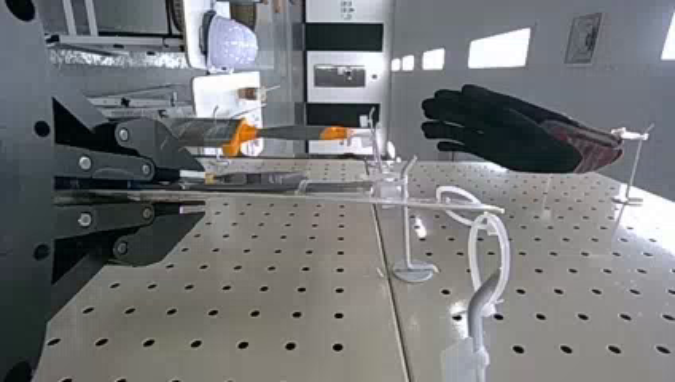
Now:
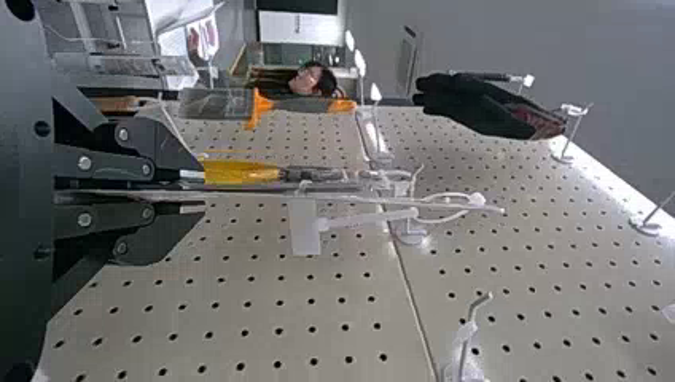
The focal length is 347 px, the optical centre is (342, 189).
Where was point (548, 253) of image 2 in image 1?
[633, 301]
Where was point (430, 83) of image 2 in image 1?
[438, 103]
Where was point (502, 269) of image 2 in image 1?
[556, 318]
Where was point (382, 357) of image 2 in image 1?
out of view
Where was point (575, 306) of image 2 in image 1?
out of view
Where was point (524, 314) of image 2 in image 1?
out of view
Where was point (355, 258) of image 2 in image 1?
[328, 295]
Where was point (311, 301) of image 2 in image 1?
[245, 347]
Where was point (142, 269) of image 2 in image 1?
hidden
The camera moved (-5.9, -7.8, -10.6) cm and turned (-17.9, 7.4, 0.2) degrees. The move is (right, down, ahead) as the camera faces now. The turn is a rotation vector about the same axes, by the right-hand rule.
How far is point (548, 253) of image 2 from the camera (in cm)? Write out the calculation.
Same point in image 1: (633, 301)
Lens distortion: small
Without the rotation = (633, 301) rotated by (17.9, -7.4, -0.2) degrees = (553, 183)
Shift in y = 183 - 253 = -70 px
Pixels from centre = 183 - 189 = -6 px
Depth = (focal length × move down - pixels from centre × move ahead) / shift = (347 × (-7.8) - (-6) × (-10.6)) / (-70) = (-2706.6 - 63.6) / (-70) = -2770.2 / (-70) = 39.6 cm
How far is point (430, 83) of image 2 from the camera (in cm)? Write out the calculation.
Same point in image 1: (438, 103)
Lens distortion: small
Without the rotation = (438, 103) rotated by (17.9, -7.4, -0.2) degrees = (400, -22)
Shift in y = -22 - 83 = -105 px
Pixels from centre = -22 - 189 = -211 px
Depth = (focal length × move down - pixels from centre × move ahead) / shift = (347 × (-7.8) - (-211) × (-10.6)) / (-105) = (-2706.6 - 2236.6) / (-105) = -4943.2 / (-105) = 47.1 cm
